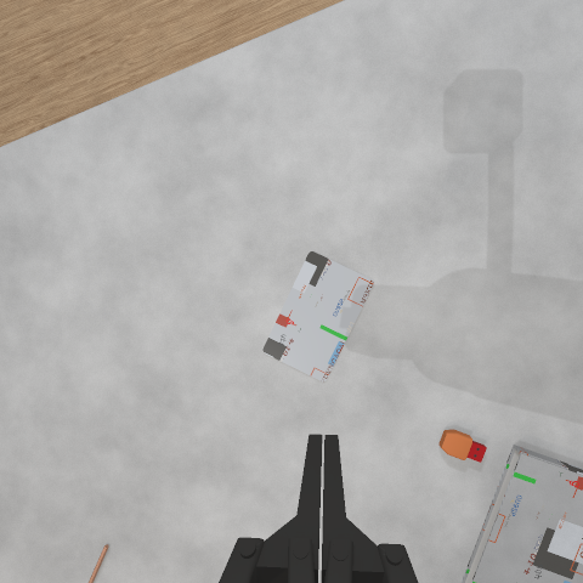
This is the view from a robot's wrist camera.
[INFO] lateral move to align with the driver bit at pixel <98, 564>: left 0.179 m
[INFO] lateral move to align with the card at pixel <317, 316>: left 0.007 m
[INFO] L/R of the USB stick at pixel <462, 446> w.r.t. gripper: right
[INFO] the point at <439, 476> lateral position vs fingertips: right 0.086 m
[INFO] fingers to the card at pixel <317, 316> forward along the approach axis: 0.122 m
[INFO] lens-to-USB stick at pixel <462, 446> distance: 0.236 m
